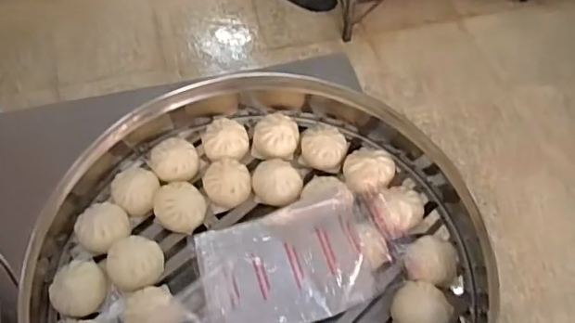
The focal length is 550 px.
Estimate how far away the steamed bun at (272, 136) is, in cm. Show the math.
Endpoints: (253, 136), (299, 136)
Actual size ≈ 6.9 cm
Apparent size = 299 − 253 = 46 px
Distance = focal length × actual size ÷ apparent size = 550 × 6.9 ÷ 46 = 82.5 cm
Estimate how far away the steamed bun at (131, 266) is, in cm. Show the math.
Endpoints: (106, 263), (164, 263)
Actual size ≈ 7.5 cm
Apparent size = 164 − 106 = 58 px
Distance = focal length × actual size ÷ apparent size = 550 × 7.5 ÷ 58 = 71.1 cm
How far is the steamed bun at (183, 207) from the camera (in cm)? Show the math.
Endpoints: (153, 206), (207, 206)
Actual size ≈ 7.5 cm
Apparent size = 207 − 153 = 54 px
Distance = focal length × actual size ÷ apparent size = 550 × 7.5 ÷ 54 = 76.4 cm
